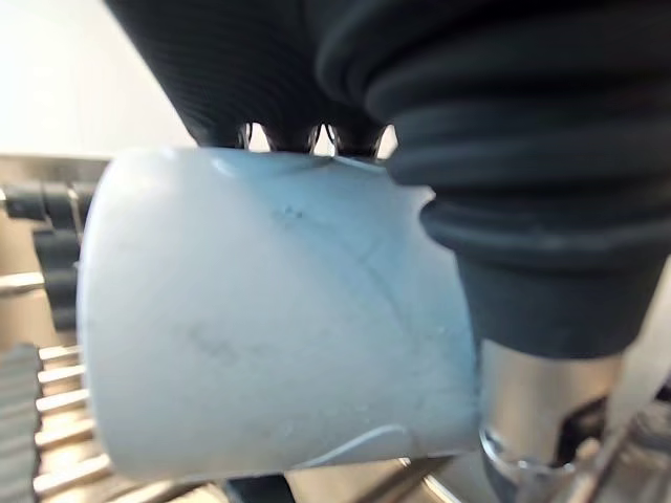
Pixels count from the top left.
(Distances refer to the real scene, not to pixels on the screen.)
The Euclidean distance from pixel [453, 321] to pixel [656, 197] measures 0.04 m.
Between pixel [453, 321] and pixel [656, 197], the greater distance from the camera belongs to pixel [453, 321].
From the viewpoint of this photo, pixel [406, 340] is 0.08 m away.
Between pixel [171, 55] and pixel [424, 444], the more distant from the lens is pixel [424, 444].
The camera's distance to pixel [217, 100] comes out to 0.07 m.
